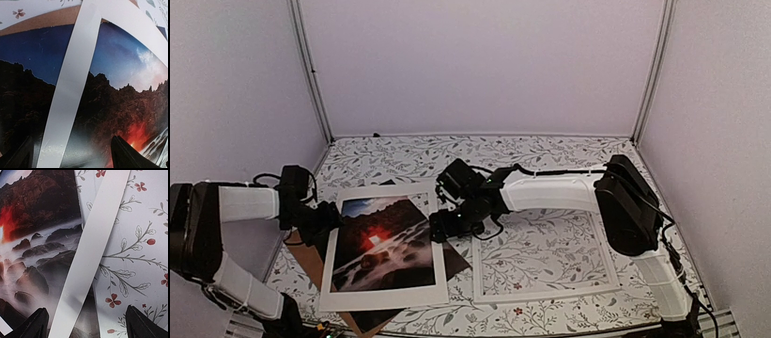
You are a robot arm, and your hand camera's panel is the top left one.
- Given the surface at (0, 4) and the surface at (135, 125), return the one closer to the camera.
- The surface at (0, 4).
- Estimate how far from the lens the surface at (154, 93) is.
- 16.7 cm.
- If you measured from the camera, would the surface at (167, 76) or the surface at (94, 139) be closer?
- The surface at (94, 139).
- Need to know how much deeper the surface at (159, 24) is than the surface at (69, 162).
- 6.0 cm.
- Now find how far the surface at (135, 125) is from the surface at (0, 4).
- 21.6 cm.
